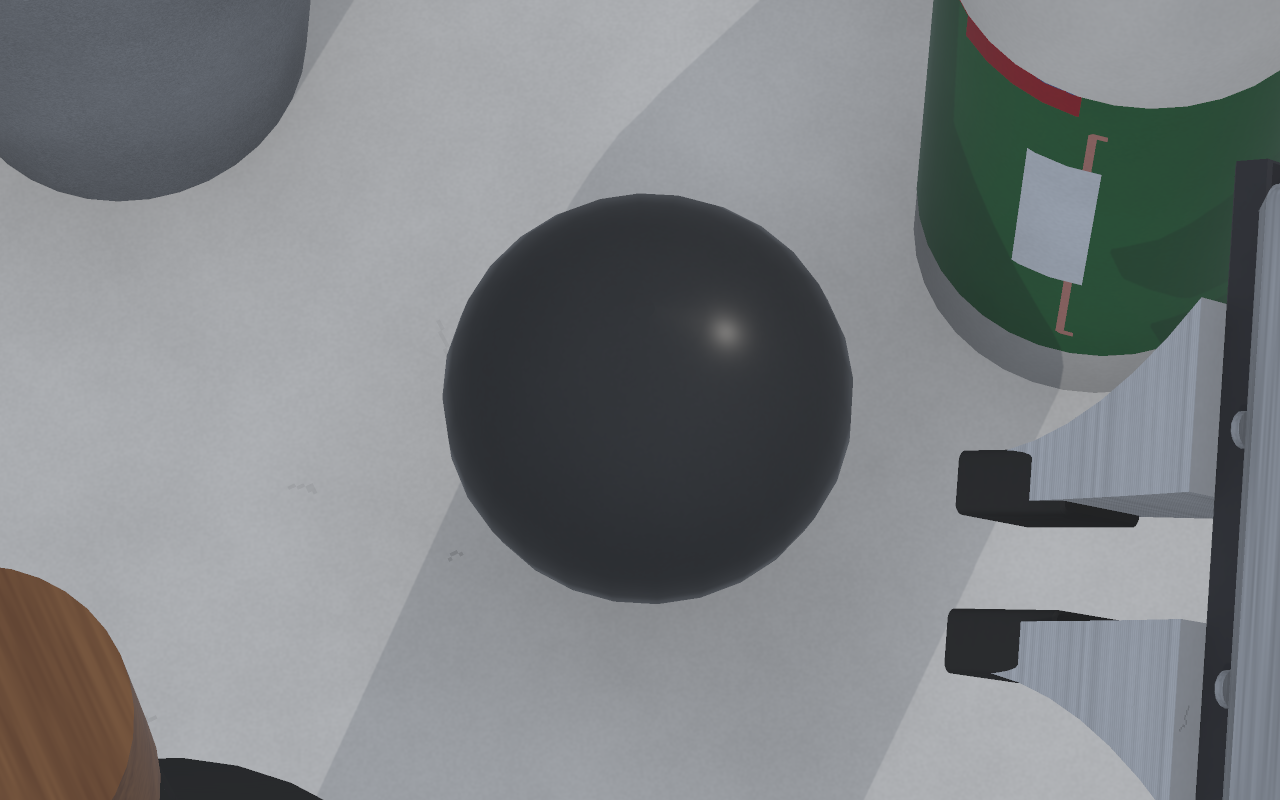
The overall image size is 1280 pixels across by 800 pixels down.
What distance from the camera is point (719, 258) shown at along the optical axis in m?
0.620

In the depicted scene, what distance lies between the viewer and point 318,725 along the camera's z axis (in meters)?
0.656

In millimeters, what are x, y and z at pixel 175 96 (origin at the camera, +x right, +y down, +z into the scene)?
(-77, -50, 657)

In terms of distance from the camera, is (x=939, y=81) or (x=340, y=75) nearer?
(x=939, y=81)

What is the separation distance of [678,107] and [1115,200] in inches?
4.48

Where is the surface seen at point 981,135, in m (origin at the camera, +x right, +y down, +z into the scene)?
(0.053, -0.041, 0.618)

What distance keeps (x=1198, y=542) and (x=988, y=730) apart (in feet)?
0.162

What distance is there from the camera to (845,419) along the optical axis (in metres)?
0.633

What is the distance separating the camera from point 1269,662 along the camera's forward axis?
0.504 m

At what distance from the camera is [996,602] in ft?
2.173

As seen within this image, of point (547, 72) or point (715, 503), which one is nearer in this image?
point (715, 503)

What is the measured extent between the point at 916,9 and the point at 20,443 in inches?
6.98

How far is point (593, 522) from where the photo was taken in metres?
0.617

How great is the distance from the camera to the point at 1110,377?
0.673 m

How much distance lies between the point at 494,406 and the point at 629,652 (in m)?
0.061

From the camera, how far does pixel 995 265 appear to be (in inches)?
25.57

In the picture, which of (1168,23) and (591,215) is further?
(591,215)
